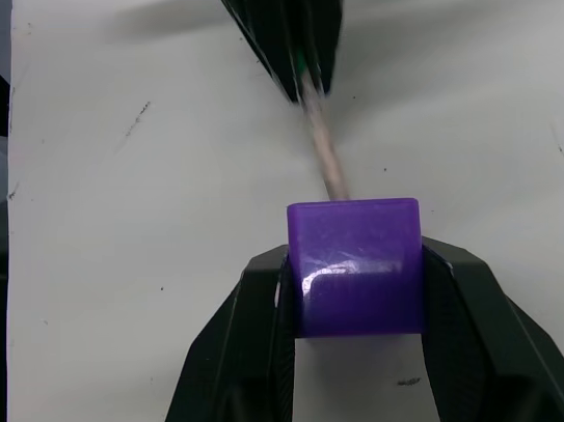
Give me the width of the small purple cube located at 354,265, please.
1.0 inches
